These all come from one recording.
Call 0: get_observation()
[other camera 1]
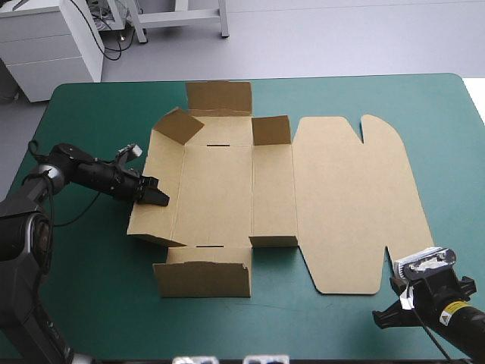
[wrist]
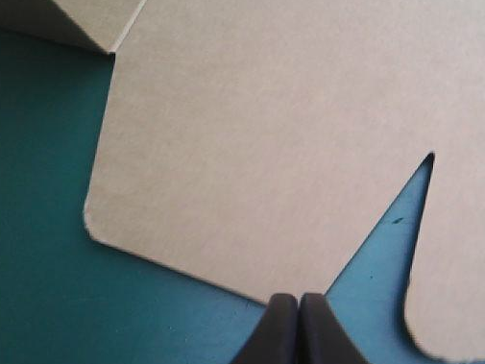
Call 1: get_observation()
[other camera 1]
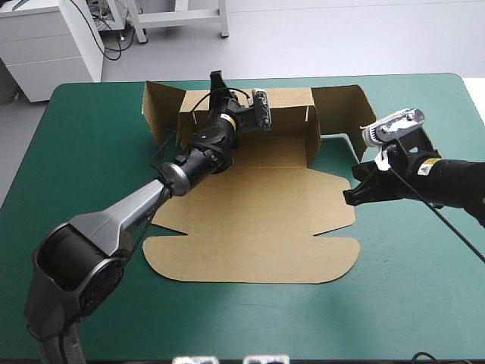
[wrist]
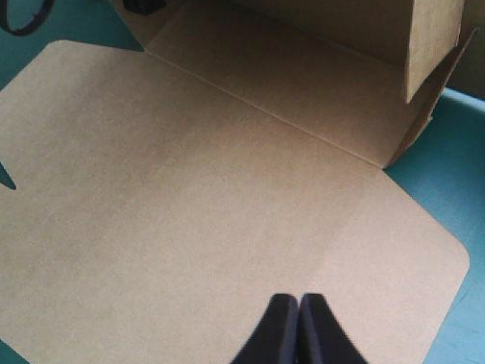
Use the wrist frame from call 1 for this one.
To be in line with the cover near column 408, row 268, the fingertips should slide 4 inches right.
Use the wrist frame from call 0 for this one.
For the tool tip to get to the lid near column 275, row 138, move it 0 inches left, 1 inch up and 6 inches forward.
